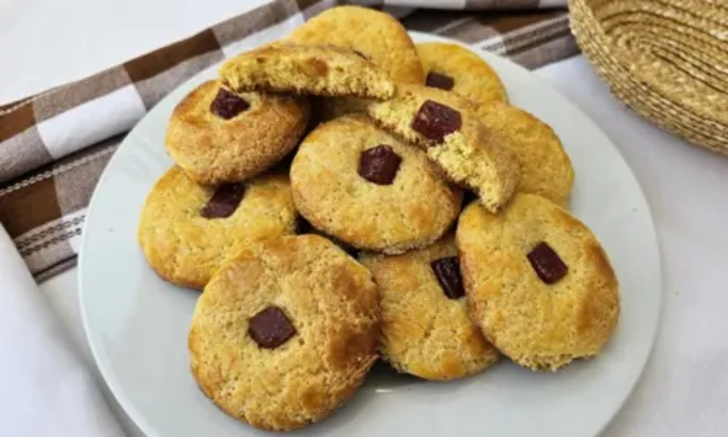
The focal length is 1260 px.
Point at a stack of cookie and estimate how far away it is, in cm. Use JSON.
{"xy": [370, 225], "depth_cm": 53.5}
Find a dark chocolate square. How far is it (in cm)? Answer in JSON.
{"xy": [436, 121], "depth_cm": 54.6}
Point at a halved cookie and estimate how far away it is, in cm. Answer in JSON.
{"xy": [307, 72], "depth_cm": 54.8}
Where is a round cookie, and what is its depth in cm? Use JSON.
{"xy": [284, 332], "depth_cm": 51.0}
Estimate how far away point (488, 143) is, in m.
0.544
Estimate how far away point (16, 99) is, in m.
0.668
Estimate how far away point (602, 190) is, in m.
0.592
